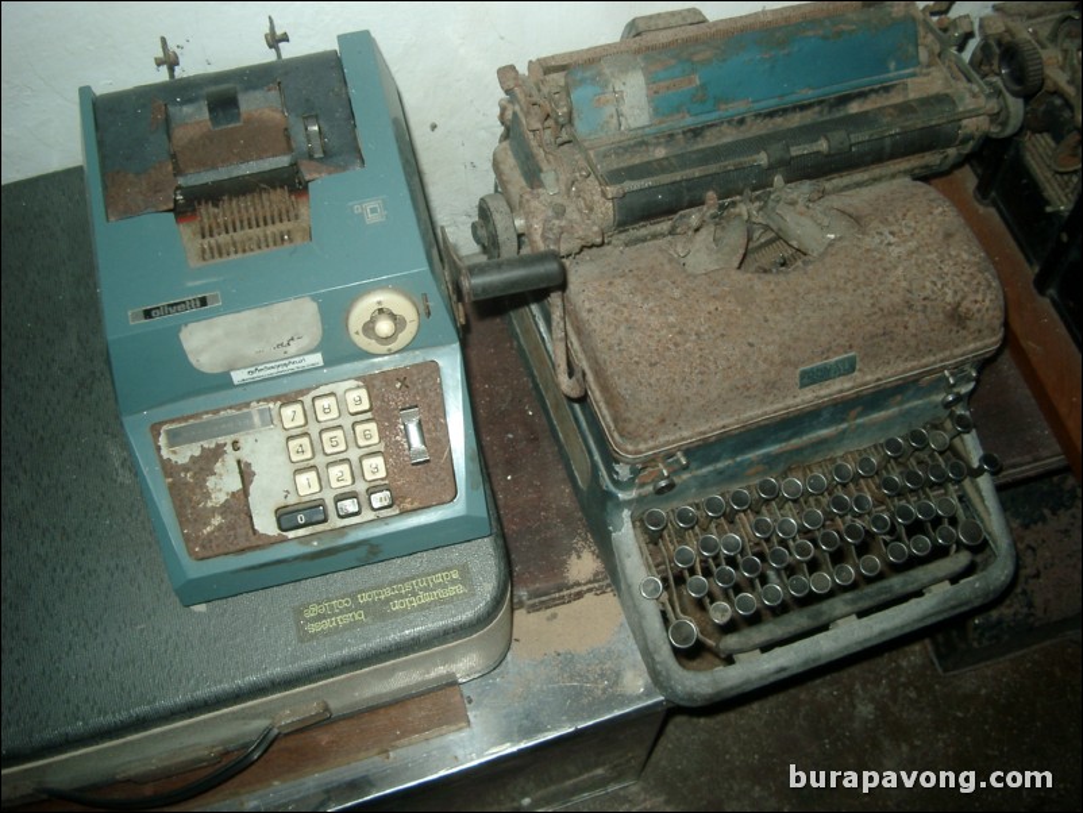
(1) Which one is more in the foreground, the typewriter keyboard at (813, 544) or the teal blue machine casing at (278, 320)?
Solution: The teal blue machine casing.
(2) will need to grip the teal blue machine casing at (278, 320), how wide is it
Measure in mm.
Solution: 196 millimeters.
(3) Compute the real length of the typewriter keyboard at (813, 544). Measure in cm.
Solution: 25.8 centimeters.
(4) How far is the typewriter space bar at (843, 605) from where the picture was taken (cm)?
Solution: 77.3 centimeters.
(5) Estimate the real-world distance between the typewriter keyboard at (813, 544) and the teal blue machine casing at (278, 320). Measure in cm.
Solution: 40.0 centimeters.
